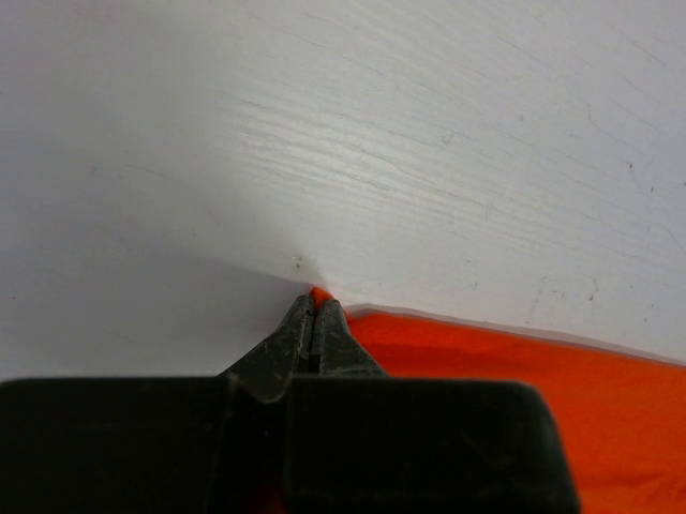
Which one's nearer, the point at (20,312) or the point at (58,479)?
the point at (58,479)
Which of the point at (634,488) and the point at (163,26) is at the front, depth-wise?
the point at (163,26)
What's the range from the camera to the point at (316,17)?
12.6 cm
